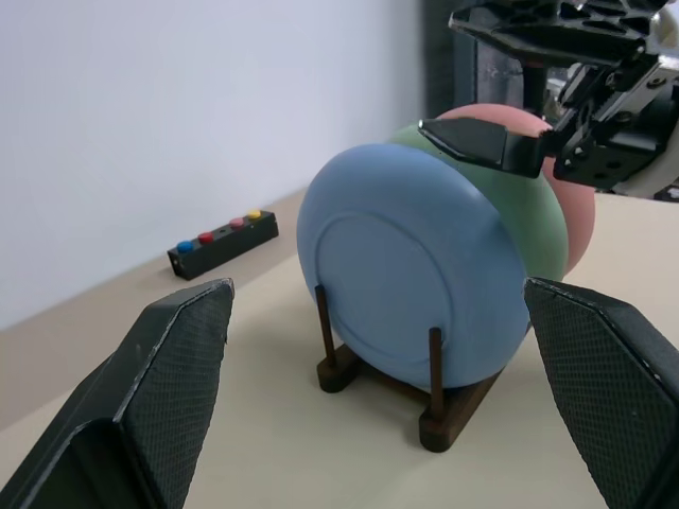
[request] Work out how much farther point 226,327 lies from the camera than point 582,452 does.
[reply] 2 cm more distance.
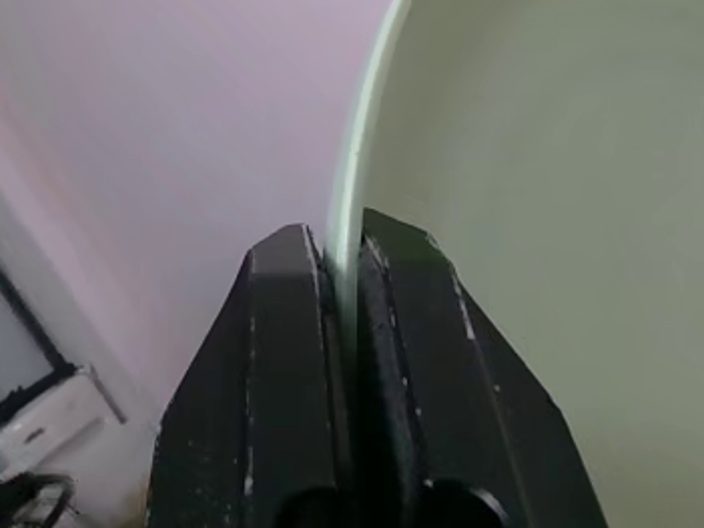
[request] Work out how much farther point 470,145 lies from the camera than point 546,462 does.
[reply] 6 cm more distance.
